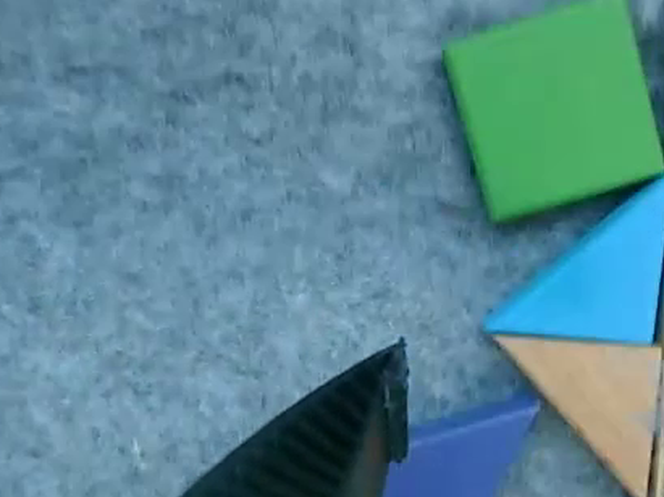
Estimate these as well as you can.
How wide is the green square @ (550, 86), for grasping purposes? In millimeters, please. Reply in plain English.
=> The real width of the green square @ (550, 86) is roughly 34 millimeters.
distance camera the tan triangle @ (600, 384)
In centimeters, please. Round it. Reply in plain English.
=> In camera coordinates, the tan triangle @ (600, 384) has a depth of 15 centimeters.
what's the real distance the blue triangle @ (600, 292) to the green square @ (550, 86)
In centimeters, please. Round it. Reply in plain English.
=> As the crow flies, the blue triangle @ (600, 292) to the green square @ (550, 86) is 4 centimeters.
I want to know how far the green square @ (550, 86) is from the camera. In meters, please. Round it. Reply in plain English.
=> Looking through the camera, the green square @ (550, 86) is about 0.14 meters away.
